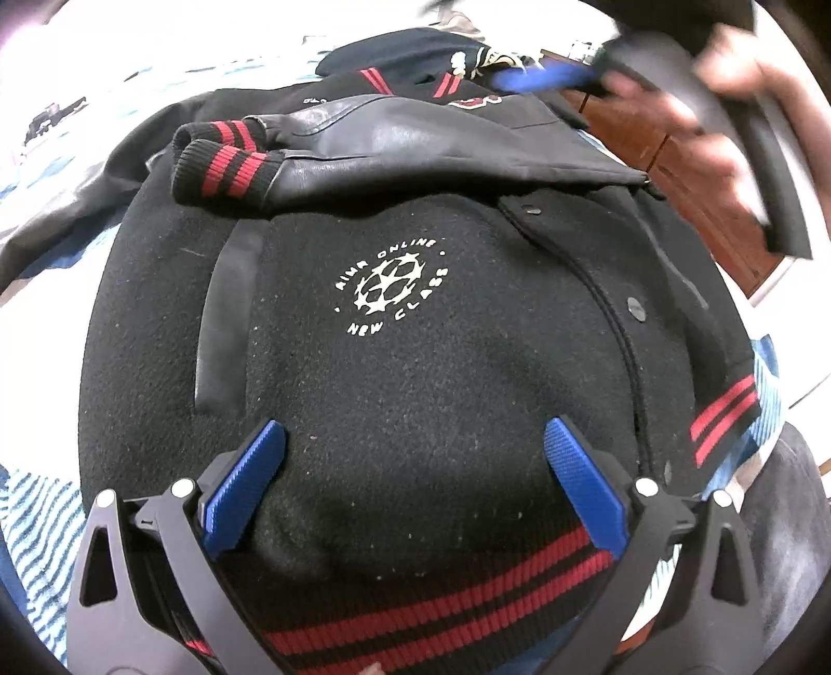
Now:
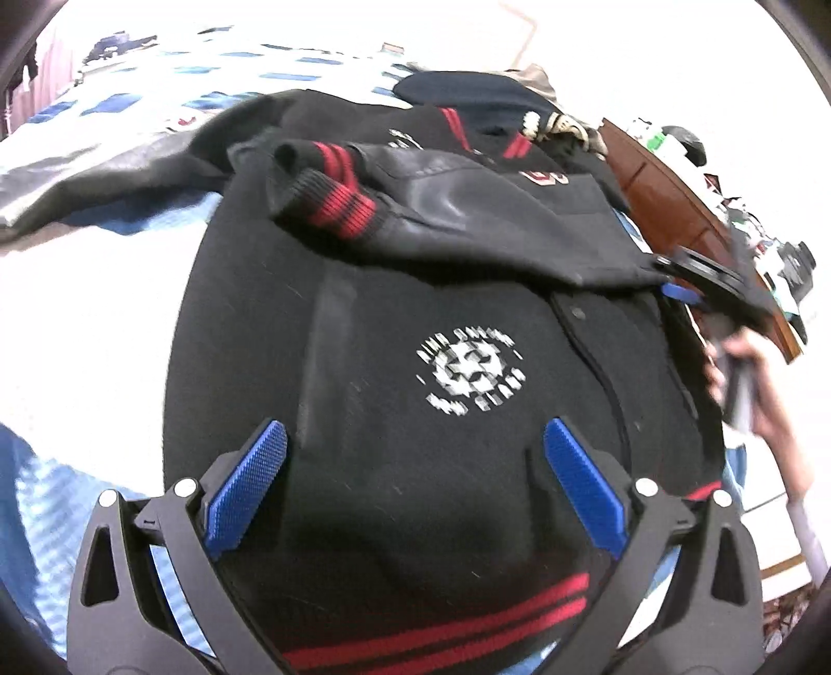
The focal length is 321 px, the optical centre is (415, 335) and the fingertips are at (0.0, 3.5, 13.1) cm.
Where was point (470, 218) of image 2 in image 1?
[380, 142]
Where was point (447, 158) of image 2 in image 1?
[353, 99]
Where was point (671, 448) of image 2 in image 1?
[683, 339]
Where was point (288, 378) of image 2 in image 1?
[188, 337]
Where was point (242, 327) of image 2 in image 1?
[148, 303]
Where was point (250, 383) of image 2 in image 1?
[152, 351]
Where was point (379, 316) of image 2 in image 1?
[288, 258]
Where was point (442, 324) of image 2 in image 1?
[364, 251]
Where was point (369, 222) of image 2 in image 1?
[262, 172]
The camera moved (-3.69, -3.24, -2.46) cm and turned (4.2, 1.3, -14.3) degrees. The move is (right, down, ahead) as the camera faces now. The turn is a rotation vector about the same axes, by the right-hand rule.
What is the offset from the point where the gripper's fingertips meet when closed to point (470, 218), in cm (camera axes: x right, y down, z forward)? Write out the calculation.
Match in image 1: (380, 142)
Lens distortion: large, but it mostly cancels out here
With the camera's turn undone = (380, 142) rotated by (-4.2, -1.3, 14.3) degrees = (418, 169)
Parallax in x = 418 − 470 = -52 px
Pixels from centre = 418 − 415 = 3 px
Depth = (focal length × move right − pixels from centre × move ahead) / parallax = (321 × (-3.69) − 3 × (-2.46)) / (-52) = (-1184.49 − (-7.38)) / (-52) = -1177.11 / (-52) = 22.6 cm
Right of the camera ≈ 4.1 cm
Down from the camera ≈ -8.7 cm
Offset = (right, down, depth) − fingertips = (4.1, -8.7, 22.6) − (0.0, 3.5, 13.1) = (4.1, -12.2, 9.5) cm
If I closed now, would that point be between the fingertips? no
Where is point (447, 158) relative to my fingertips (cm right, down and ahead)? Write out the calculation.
Match in image 1: (353, 99)
Lens distortion: too large to triangulate
Depth by eye ≈ 24.9 cm
Right of the camera ≈ 2.8 cm
Down from the camera ≈ -15.5 cm
Offset = (right, down, depth) − fingertips = (2.8, -15.5, 24.9) − (0.0, 3.5, 13.1) = (2.8, -19.0, 11.8) cm
If I closed now, would that point be between the fingertips? no
